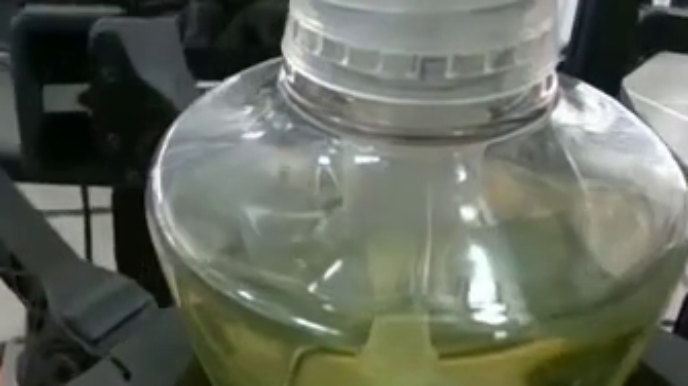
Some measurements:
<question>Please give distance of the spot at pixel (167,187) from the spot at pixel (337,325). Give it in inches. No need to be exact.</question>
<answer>1</answer>
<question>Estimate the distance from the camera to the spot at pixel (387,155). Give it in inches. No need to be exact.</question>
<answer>3</answer>
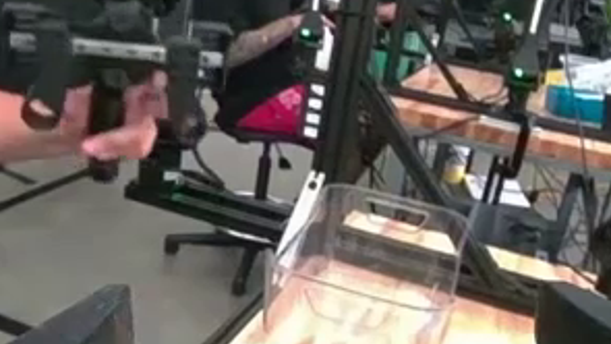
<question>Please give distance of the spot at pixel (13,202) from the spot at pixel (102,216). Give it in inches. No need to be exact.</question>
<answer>16</answer>
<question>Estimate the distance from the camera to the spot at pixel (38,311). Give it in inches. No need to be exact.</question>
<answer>85</answer>
